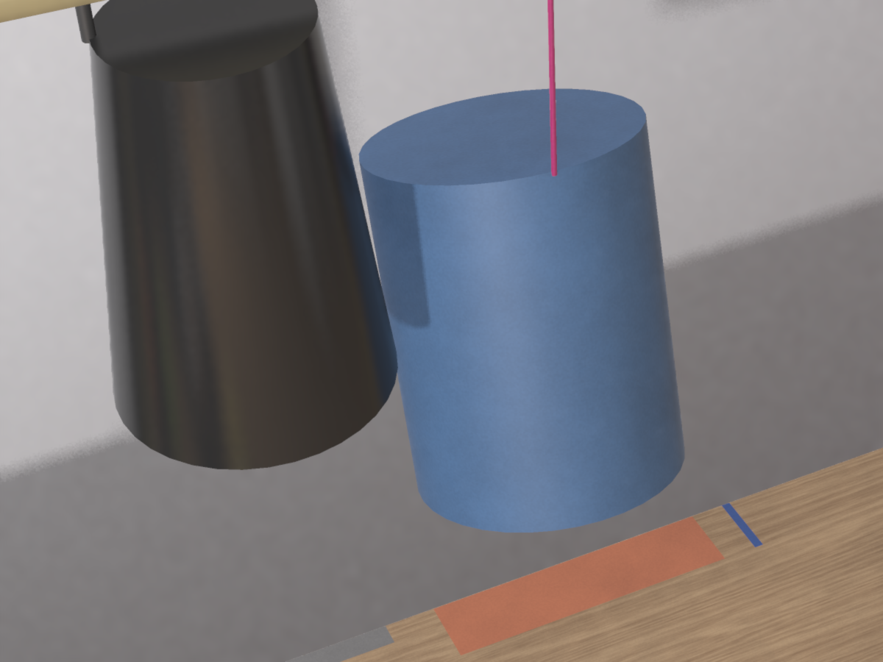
From where this photo was taken, how far away is the mug located at (527, 307)?
approximately 504 mm
Which of the cup located at (233, 235) or the spot at (779, 405) is the shorter distance from the camera?
the cup located at (233, 235)
how much deeper in the frame is the spot at (516, 551) than the spot at (146, 452)
approximately 181 mm
How far apart, point to point, are the cup located at (233, 235) and the mug located at (527, 307)?
approximately 104 mm
Can you tell how far the spot at (388, 178) is from the camera?
approximately 507 mm
Is the spot at (455, 161) set back farther from the camera than the spot at (125, 431)?
no
From where this photo was taken, how far away is the spot at (141, 74)?
approximately 411 mm
